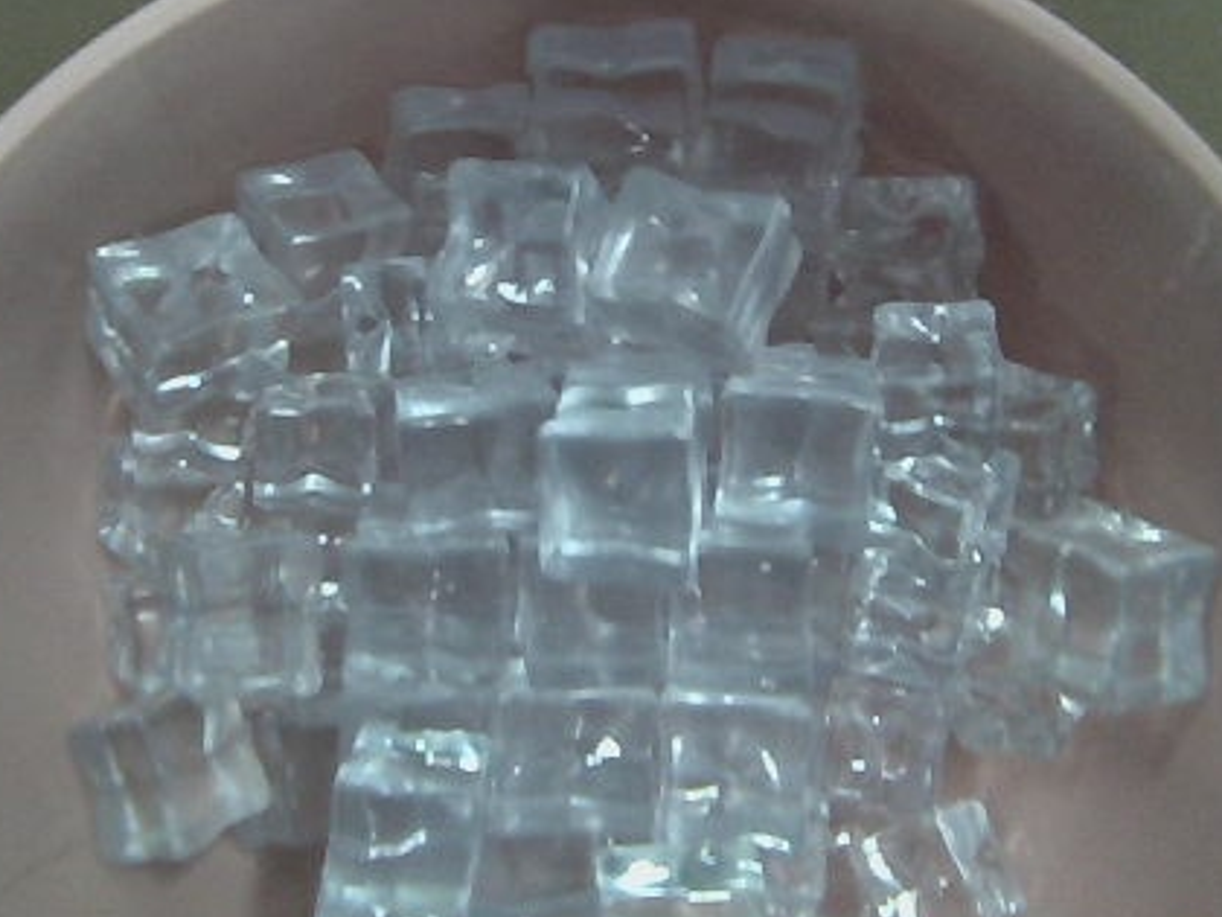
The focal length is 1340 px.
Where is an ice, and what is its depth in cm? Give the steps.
Pixel: (170, 769)
Edge pixels: (94, 802), (251, 750)
Apparent size = sqrt((251 - 94)**2 + (802 - 750)**2) = 165 px
Actual size ~ 2.6 cm
Distance = focal length * actual size / apparent size = 1340 * 2.6 / 165 = 21.1 cm
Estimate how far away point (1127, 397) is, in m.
0.204
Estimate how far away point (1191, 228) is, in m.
0.165
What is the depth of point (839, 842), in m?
0.213
